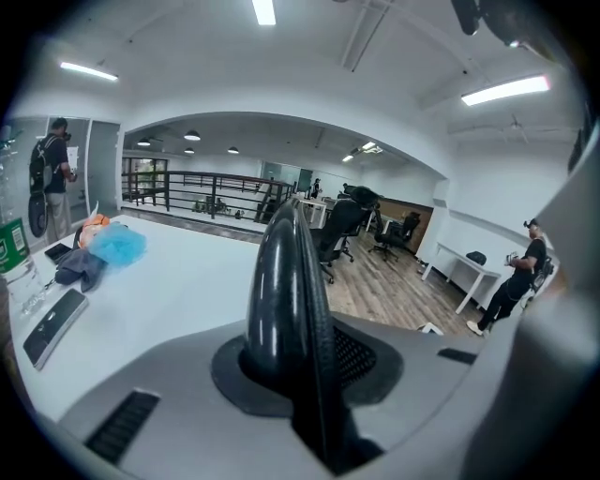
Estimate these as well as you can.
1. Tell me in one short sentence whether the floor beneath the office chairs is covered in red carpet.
No, the floor has a wood-plank look.
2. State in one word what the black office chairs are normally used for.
Sitting
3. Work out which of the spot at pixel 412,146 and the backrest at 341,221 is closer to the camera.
backrest at 341,221
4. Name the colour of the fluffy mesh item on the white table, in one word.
Blue
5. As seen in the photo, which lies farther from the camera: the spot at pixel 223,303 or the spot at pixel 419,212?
spot at pixel 419,212
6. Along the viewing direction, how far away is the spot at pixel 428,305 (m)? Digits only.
1.5
